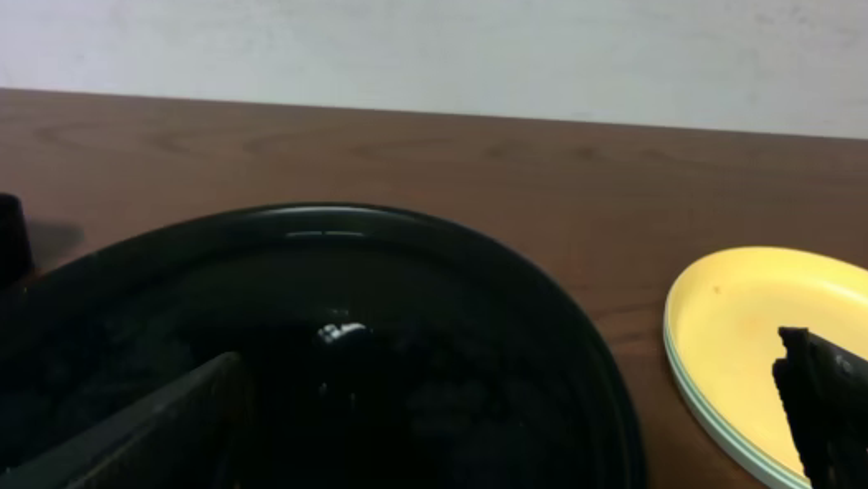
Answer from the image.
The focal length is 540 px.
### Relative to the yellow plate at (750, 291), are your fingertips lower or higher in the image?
lower

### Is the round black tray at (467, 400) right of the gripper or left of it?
left

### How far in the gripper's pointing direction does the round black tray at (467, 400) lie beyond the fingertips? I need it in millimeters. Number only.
142

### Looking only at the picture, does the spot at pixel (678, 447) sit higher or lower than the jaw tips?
lower

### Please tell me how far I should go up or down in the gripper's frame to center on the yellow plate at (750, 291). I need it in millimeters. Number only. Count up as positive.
-144

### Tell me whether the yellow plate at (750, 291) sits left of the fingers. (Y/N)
N

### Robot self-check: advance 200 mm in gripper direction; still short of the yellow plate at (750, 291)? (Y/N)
Y

